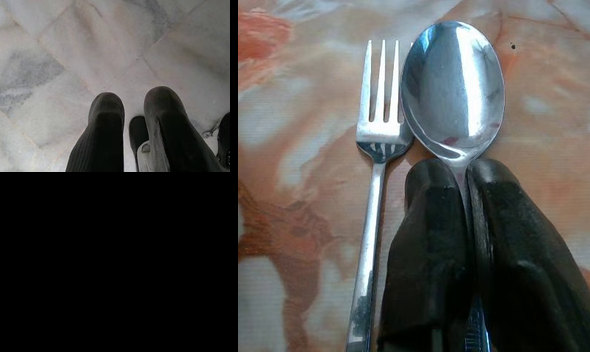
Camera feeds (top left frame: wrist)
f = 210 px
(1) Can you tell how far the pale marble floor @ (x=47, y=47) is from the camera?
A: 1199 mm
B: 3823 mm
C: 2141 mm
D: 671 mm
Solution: D: 671 mm
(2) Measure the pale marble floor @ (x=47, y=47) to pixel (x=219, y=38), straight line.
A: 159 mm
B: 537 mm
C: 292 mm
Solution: B: 537 mm
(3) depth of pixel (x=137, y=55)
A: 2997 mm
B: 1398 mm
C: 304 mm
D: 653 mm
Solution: D: 653 mm
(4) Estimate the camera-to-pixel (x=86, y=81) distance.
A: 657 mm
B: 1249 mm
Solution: A: 657 mm
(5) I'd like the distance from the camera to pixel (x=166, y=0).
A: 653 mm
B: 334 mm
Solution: A: 653 mm
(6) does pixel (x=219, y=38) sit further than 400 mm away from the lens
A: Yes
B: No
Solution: A: Yes
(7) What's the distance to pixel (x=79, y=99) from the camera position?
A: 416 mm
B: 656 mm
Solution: B: 656 mm
